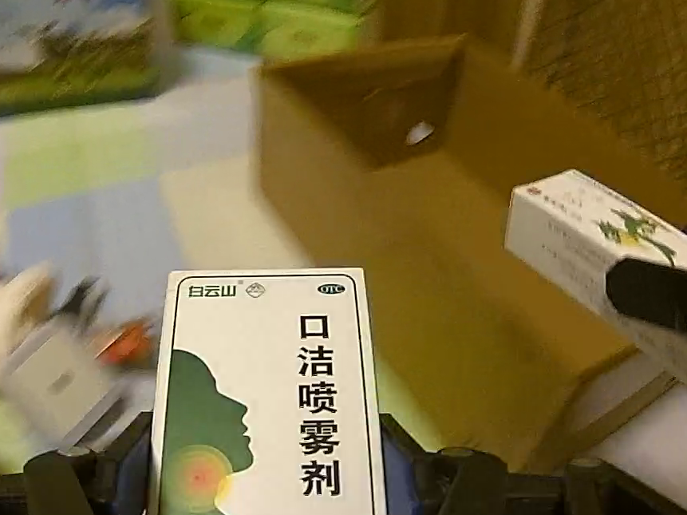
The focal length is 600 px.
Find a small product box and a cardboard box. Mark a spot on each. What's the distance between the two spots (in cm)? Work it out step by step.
Small product box: at (267, 477), depth ≈ 13.0 cm
Cardboard box: at (19, 16), depth ≈ 54.8 cm
Gap in the image plane ≈ 41.8 cm
Depth gap = 54.8 - 13.0 = 41.8 cm
Straight-line distance = √(gap in the image plane² + depth gap²) = √(41.8² + 41.8²) = 59.1 cm
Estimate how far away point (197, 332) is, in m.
0.153
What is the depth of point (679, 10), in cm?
63.2
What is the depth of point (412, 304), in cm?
33.8
